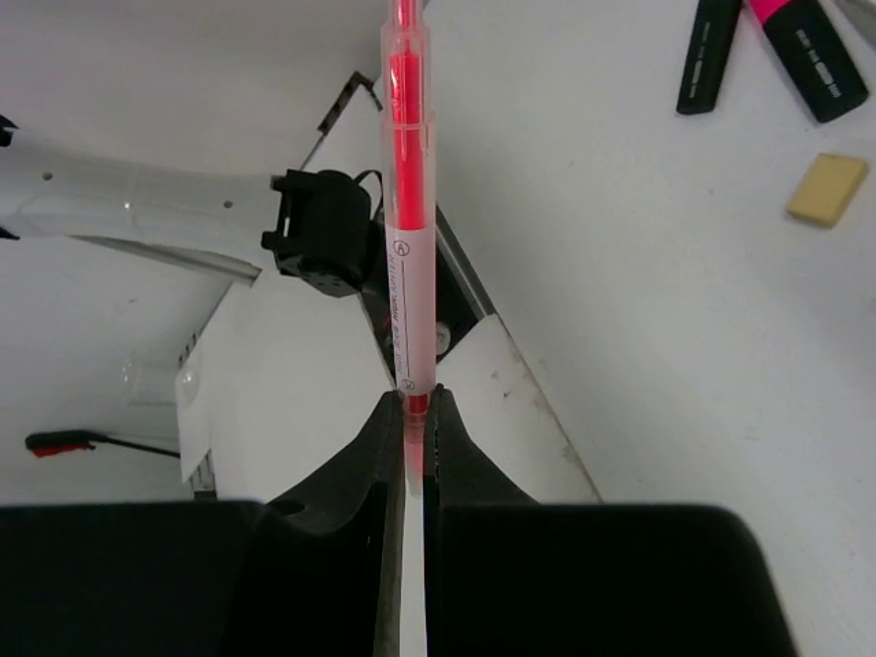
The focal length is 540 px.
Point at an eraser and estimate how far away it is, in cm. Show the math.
Pixel: (827, 189)
Opposite edges: (805, 174), (850, 201)
Size in the image = sqrt((850 - 805)**2 + (201 - 174)**2) = 52 px
Real size ~ 2.5 cm
Depth = focal length * real size / size in the image = 540 * 2.5 / 52 = 26.0 cm
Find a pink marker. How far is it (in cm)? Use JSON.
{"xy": [810, 58], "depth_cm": 28.5}
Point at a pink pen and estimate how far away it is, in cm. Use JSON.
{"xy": [408, 233], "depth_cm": 10.5}
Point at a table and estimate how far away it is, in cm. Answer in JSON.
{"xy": [630, 301], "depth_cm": 34.9}
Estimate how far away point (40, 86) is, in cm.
57.0
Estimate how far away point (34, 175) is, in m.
0.361
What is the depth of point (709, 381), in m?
0.303
